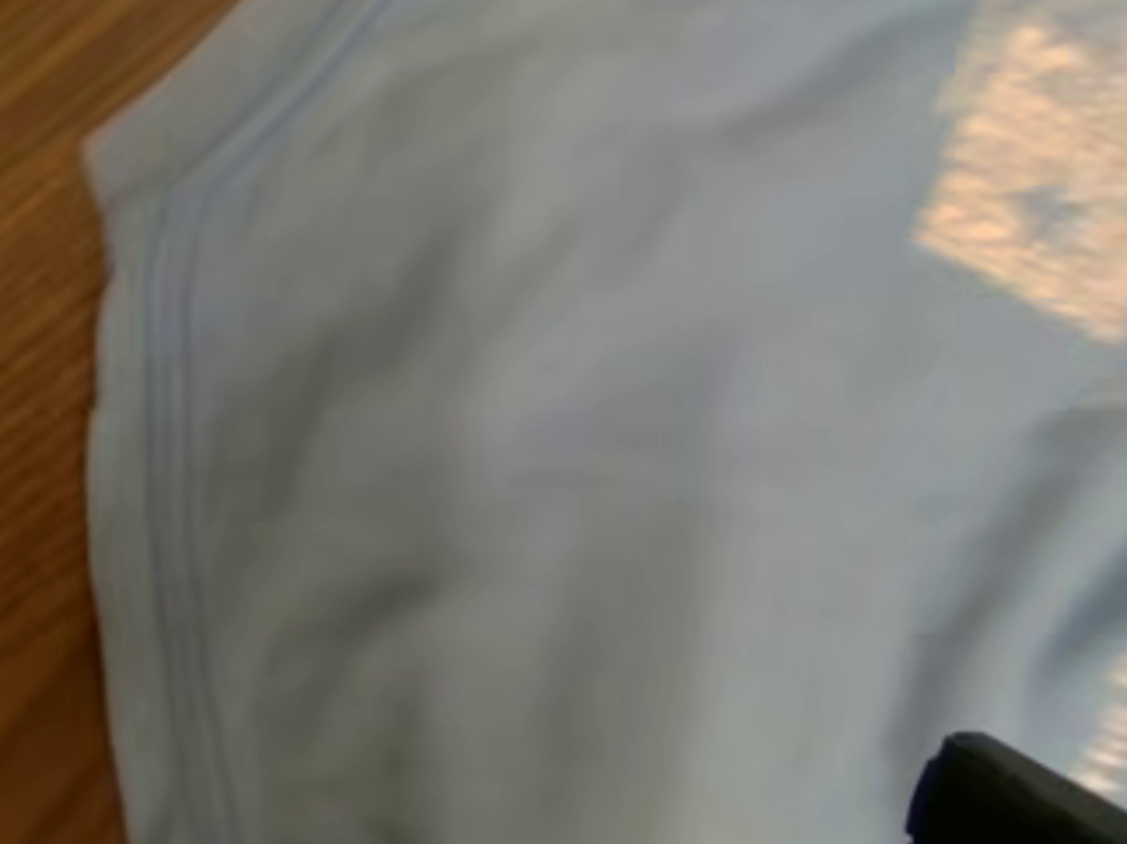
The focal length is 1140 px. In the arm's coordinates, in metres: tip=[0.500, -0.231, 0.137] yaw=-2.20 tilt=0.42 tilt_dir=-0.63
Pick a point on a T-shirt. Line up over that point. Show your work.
T-shirt: at (810, 204)
Going straight down, the gripper lands at: (395, 506)
Error right in the picture ≈ 0.085 m
Error up in the picture ≈ 0.063 m
Picture right, in the arm's axes = (cos(yaw), sin(yaw)) = (cos(-2.20), sin(-2.20)) = (-0.589, -0.808)
Picture up, in the arm's axes = (-sin(yaw), cos(yaw)) = (0.808, -0.589)
Move = error right × picture right + error up × picture up = 0.085 × (-0.589, -0.808) + 0.063 × (0.808, -0.589) = (0.001, -0.106) m
Goal = tip + move = (0.500, -0.231) + (0.001, -0.106) = (0.501, -0.337) m
Distance to move = √(0.001² + (-0.106)²) = 0.106 m
Lined up already (within 0.02 m)? 0.106 ≥ 0.02, so no
